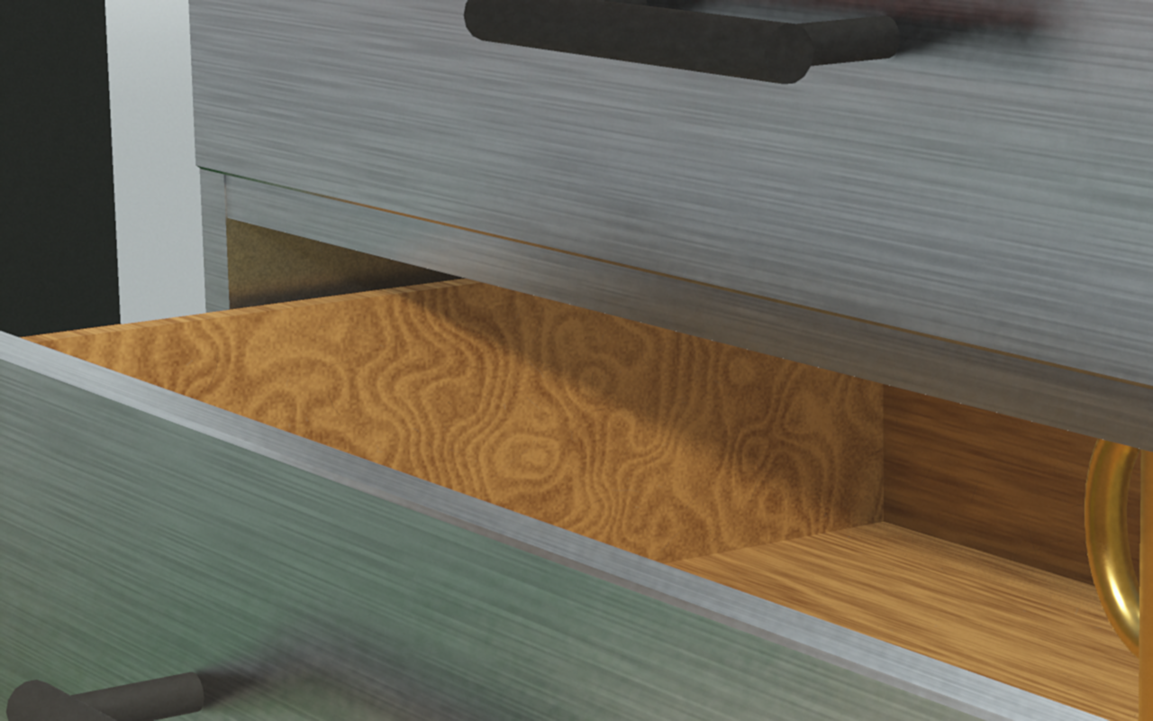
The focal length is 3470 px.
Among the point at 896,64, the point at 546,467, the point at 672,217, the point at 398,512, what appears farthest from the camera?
the point at 546,467

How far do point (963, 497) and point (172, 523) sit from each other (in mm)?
363

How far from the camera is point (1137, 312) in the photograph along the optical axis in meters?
0.595

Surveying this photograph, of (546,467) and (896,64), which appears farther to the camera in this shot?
(546,467)

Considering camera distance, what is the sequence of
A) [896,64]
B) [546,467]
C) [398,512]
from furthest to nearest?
1. [546,467]
2. [896,64]
3. [398,512]

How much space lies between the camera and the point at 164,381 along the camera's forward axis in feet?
2.891

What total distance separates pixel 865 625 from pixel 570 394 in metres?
0.106

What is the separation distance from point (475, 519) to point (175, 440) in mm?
106

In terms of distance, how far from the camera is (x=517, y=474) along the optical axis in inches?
37.22

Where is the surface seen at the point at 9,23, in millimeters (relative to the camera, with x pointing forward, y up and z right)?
(3131, 304, -512)

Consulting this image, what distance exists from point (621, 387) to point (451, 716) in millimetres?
371

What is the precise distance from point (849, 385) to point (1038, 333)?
387 millimetres

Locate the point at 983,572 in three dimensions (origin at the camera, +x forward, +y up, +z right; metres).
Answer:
(0.960, -0.059, 0.113)

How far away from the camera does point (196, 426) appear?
0.664 metres

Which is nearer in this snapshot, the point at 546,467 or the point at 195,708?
the point at 195,708

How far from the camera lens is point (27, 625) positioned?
744mm

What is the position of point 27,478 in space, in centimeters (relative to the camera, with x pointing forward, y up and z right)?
(73.4, -2.5, -11.6)

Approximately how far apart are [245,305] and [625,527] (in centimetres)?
13.1

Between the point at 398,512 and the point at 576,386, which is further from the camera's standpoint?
the point at 576,386

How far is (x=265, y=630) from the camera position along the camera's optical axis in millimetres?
650

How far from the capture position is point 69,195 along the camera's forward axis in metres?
3.252

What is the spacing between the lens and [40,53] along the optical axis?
318.7cm

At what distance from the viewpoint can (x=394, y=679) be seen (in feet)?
2.000
